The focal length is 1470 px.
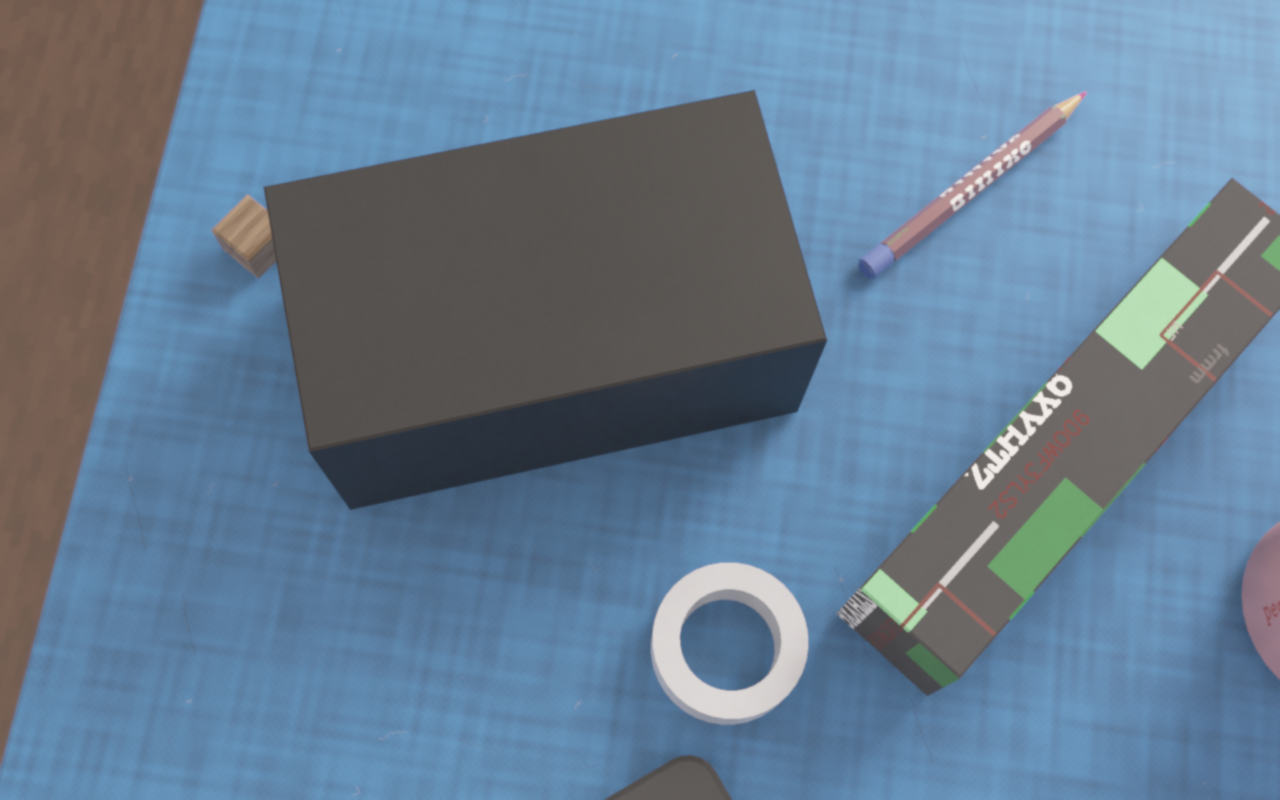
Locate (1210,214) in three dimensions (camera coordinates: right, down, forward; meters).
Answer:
(0.186, -0.060, 0.477)

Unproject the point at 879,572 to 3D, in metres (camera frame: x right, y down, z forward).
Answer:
(0.072, 0.052, 0.439)

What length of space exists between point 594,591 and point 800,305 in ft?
0.393

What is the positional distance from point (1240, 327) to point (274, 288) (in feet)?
1.057

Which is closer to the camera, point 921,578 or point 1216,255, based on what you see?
point 921,578

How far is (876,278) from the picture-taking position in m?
0.519

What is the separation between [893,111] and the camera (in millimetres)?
539

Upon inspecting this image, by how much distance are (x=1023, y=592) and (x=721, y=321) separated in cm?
12.1

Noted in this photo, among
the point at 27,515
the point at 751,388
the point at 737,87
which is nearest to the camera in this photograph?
the point at 751,388

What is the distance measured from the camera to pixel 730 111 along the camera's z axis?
1.496ft

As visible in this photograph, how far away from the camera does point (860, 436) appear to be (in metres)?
0.501

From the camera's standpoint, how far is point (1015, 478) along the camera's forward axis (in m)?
0.449

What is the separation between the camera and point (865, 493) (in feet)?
1.624

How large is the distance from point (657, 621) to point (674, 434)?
0.066m

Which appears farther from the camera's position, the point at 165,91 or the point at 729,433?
the point at 165,91

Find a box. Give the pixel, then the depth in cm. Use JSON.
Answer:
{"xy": [543, 298], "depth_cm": 43.6}

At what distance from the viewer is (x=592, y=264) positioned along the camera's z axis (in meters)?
0.439

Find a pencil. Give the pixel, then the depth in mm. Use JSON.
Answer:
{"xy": [966, 188], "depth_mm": 522}

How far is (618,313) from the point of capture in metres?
0.435
